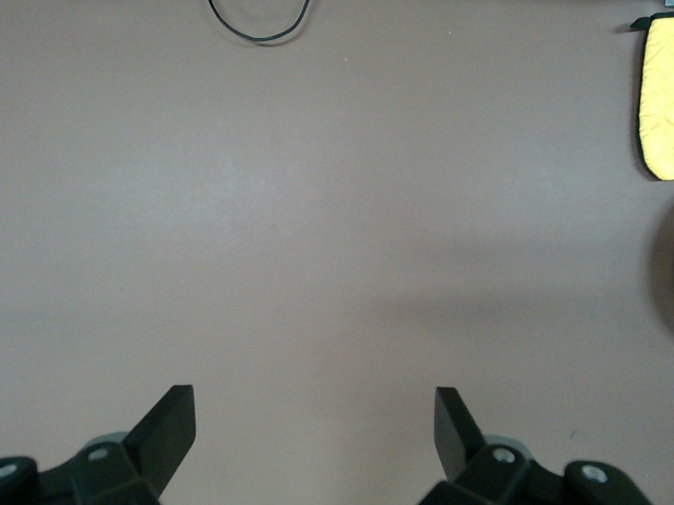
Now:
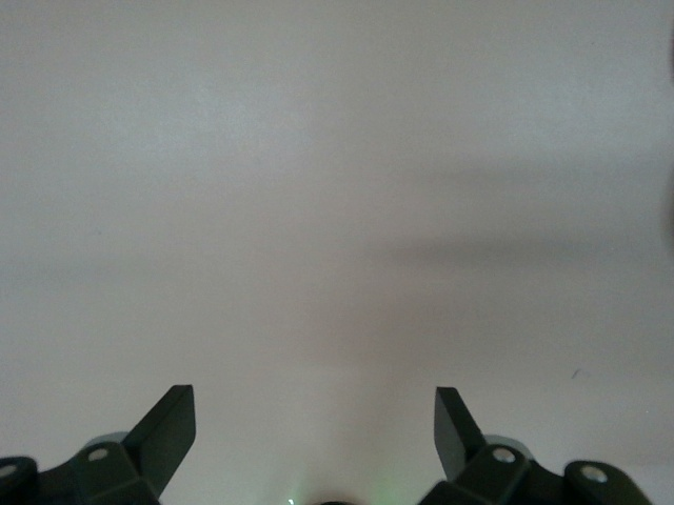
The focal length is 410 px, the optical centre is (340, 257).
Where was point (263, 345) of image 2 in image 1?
[270, 402]
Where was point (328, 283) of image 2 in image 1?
[334, 341]
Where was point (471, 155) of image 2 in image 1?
[465, 225]
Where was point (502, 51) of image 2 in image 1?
[489, 138]
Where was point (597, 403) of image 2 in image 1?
hidden
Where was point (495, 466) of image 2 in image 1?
on the gripper
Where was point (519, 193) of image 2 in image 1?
[509, 259]
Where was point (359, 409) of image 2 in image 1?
[362, 470]
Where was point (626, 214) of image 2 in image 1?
[606, 279]
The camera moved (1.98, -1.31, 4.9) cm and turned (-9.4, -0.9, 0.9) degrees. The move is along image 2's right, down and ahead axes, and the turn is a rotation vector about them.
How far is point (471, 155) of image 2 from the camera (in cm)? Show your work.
In image 1: (465, 225)
Lens distortion: small
With the camera's turn undone = (465, 225) rotated by (9.4, 0.9, -0.9) degrees = (475, 153)
Shift in x = 475 − 471 = 4 px, too small to triangulate
Estimated depth ≈ 55.0 cm
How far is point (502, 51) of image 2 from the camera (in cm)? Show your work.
In image 1: (489, 138)
Lens distortion: small
With the camera's turn undone = (489, 138) rotated by (9.4, 0.9, -0.9) degrees = (504, 57)
Shift in y = 57 − 51 = 6 px, too small to triangulate
Estimated depth ≈ 51.6 cm
